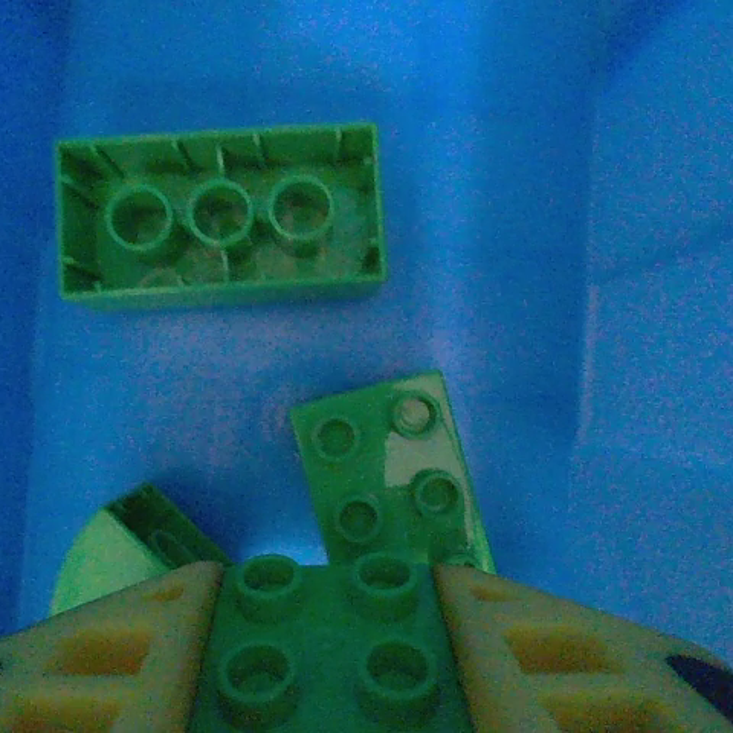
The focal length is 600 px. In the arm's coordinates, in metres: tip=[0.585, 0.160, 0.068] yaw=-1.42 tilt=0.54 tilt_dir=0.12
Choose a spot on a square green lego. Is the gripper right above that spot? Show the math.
Square green lego: pixel (336, 648)
Where the gripper would land: (328, 594)
Gap right in the image ≈ 0.000 m
Gap up in the image ≈ -0.001 m
Image right, in the arm's axes = (cos(yaw), sin(yaw)) = (cos(-1.42), sin(-1.42)) = (0.150, -0.989)
Image up, in the arm's axes = (-sin(yaw), cos(yaw)) = (0.989, 0.150)
Move = gap right · image right + gap up · image up = 0.000 · (0.150, -0.989) + (-0.001) · (0.989, 0.150) = (-0.001, 0.000) m
Goal = tip + move = (0.585, 0.160) + (-0.001, 0.000) = (0.584, 0.160) m
Length of the move = √((-0.001)² + 0.000²) = 0.001 m
Lined up (within 0.02 m)? 0.001 < 0.02, so yes
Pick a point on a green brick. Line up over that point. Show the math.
Green brick: pixel (237, 214)
Where the gripper would land: (328, 594)
Gap right in the image ≈ -0.018 m
Gap up in the image ≈ 0.072 m
Image right, in the arm's axes = (cos(yaw), sin(yaw)) = (cos(-1.42), sin(-1.42)) = (0.150, -0.989)
Image up, in the arm's axes = (-sin(yaw), cos(yaw)) = (0.989, 0.150)
Move = gap right · image right + gap up · image up = -0.018 · (0.150, -0.989) + 0.072 · (0.989, 0.150) = (0.069, 0.029) m
Goal = tip + move = (0.585, 0.160) + (0.069, 0.029) = (0.654, 0.189) m
Length of the move = √(0.069² + 0.029²) = 0.075 m
Lined up to begin with (within 0.02 m)? 0.075 ≥ 0.02, so no
